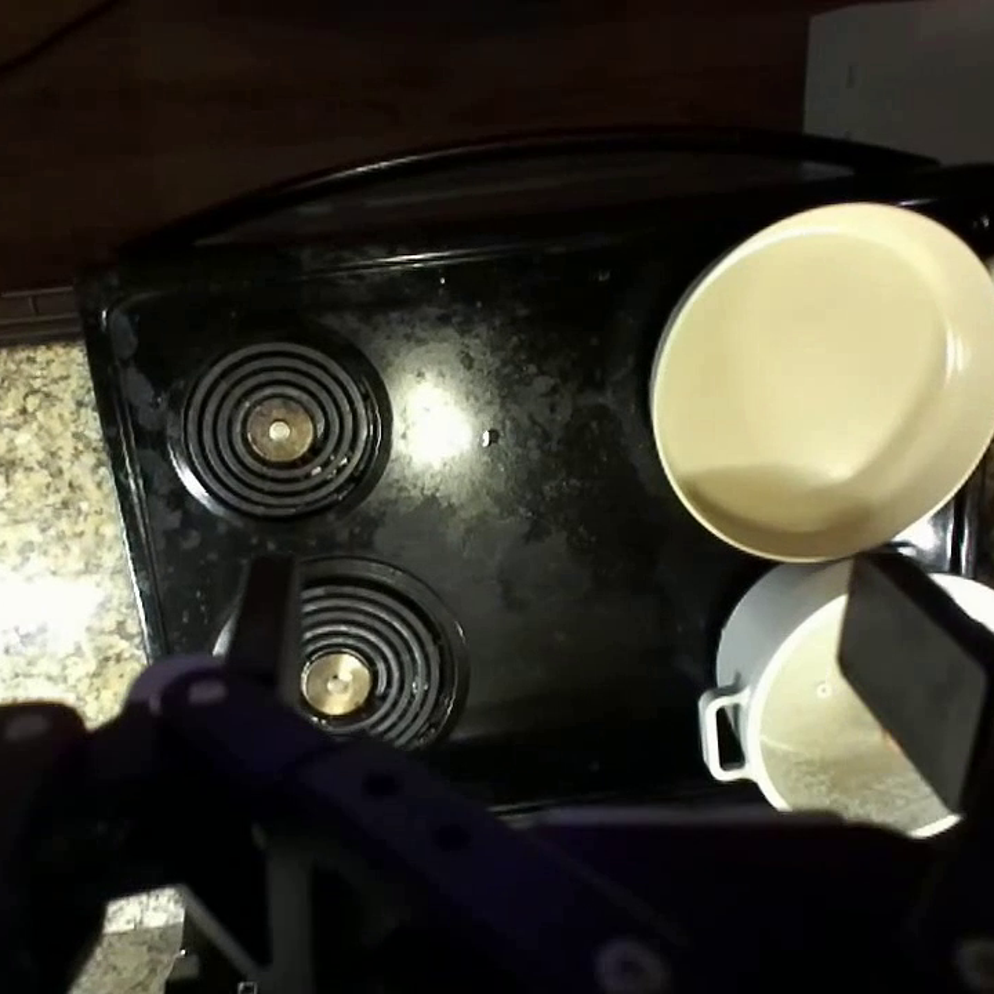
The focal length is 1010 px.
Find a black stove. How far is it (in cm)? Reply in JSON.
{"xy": [374, 391], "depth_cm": 84.1}
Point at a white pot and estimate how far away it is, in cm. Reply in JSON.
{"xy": [822, 764], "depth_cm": 86.2}
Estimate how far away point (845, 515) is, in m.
0.887
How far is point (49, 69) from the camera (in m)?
1.531
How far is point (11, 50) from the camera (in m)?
1.520
